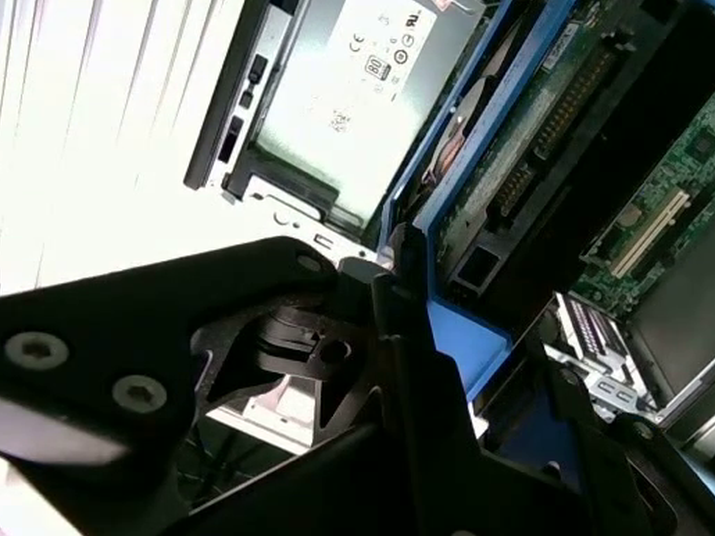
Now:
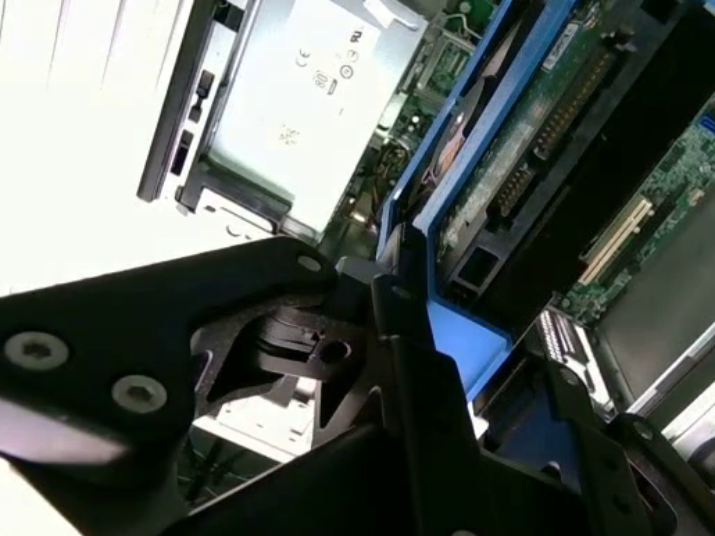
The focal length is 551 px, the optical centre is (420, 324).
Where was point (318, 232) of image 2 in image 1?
[364, 220]
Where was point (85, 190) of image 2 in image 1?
[113, 182]
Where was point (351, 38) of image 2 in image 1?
[407, 22]
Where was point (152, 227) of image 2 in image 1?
[180, 219]
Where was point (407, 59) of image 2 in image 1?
[463, 43]
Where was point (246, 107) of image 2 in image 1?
[297, 93]
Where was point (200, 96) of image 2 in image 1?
[252, 81]
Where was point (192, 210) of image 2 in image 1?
[239, 197]
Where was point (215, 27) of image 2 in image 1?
[271, 10]
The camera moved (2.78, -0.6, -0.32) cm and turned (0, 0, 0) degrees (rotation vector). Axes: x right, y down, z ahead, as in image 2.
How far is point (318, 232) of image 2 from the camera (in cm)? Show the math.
Match in image 1: (364, 220)
Lens distortion: small
Without the rotation = (364, 220) rotated by (0, 0, 0) degrees = (364, 220)
Parallax in x = 364 - 318 = 46 px
Pixels from centre = 364 - 420 = -56 px
Depth = (focal length · move right - pixels from centre · move ahead) / parallax = (551 · 2.78 - (-56) · (-0.32)) / 46 = (1531.78 - 17.92) / 46 = 1513.86 / 46 = 32.9 cm
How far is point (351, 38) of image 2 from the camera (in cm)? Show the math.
Match in image 1: (407, 22)
Lens distortion: small
Without the rotation = (407, 22) rotated by (0, 0, 0) degrees = (407, 22)
Parallax in x = 407 - 351 = 56 px
Pixels from centre = 407 - 420 = -13 px
Depth = (focal length · move right - pixels from centre · move ahead) / parallax = (551 · 2.78 - (-13) · (-0.32)) / 56 = (1531.78 - 4.16) / 56 = 1527.62 / 56 = 27.3 cm
